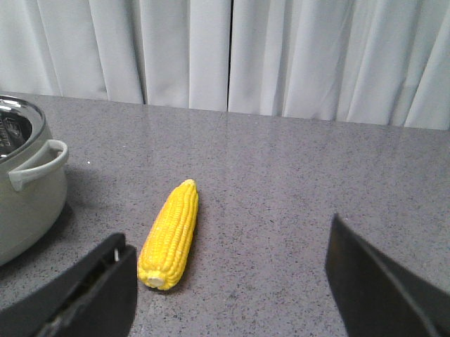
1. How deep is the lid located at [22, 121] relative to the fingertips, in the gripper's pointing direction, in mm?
345
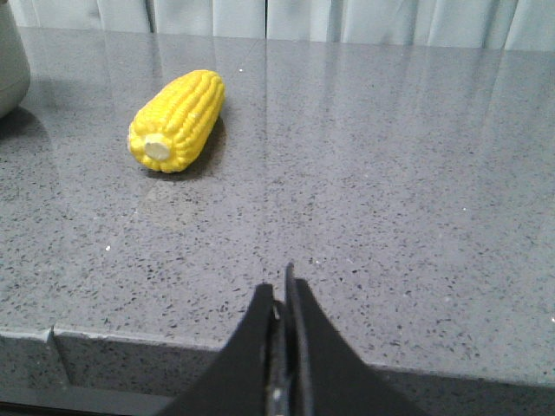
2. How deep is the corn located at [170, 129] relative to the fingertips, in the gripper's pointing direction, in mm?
184
